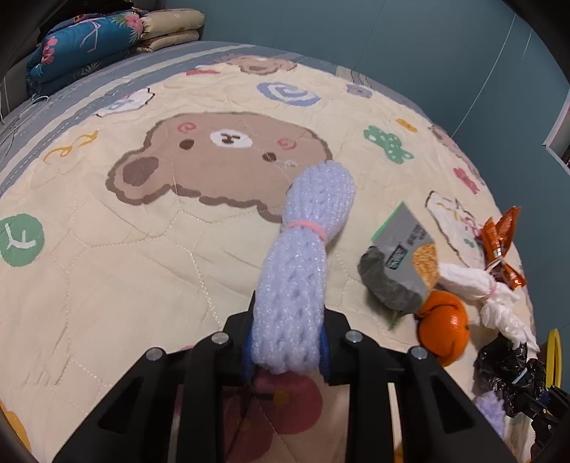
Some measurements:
In this photo, of point (243, 222) and the bed quilt at (125, 267), the more distant one is point (243, 222).
In the real scene, the bed quilt at (125, 267) and point (243, 222) are separated by 0.091 m, point to point.
The distance between the camera and point (143, 128) comes out to 0.192 m.
Point (136, 315) lies at roughly 0.100 m from the camera.
Seen from the camera, point (338, 329) lies at a depth of 0.078 m.
